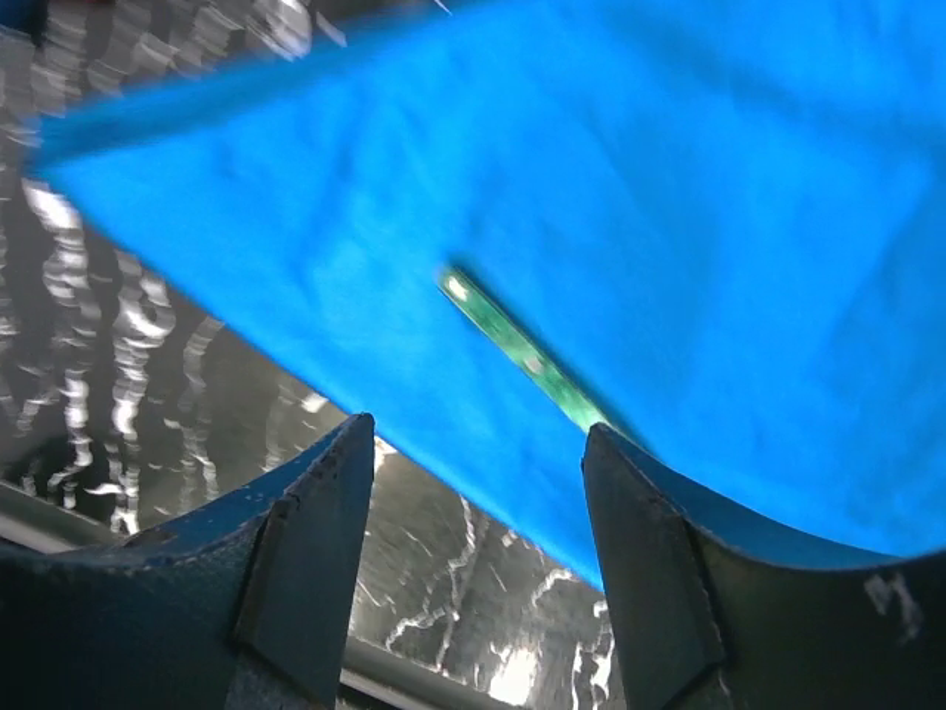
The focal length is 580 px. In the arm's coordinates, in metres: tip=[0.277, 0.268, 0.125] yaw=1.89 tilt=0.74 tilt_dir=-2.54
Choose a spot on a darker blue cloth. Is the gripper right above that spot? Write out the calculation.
Darker blue cloth: pixel (695, 191)
Where the gripper would land: (539, 366)
Gap right in the picture ≈ 0.062 m
Gap up in the picture ≈ 0.072 m
Picture right, in the arm's axes = (cos(yaw), sin(yaw)) = (cos(1.89), sin(1.89)) = (-0.314, 0.949)
Picture up, in the arm's axes = (-sin(yaw), cos(yaw)) = (-0.949, -0.314)
Move = gap right × picture right + gap up × picture up = 0.062 × (-0.314, 0.949) + 0.072 × (-0.949, -0.314) = (-0.088, 0.036) m
New position = tip + move = (0.277, 0.268) + (-0.088, 0.036) = (0.189, 0.304) m
Distance to move = √((-0.088)² + 0.036²) = 0.095 m
Lined up (within 0.02 m)? 0.095 ≥ 0.02, so no
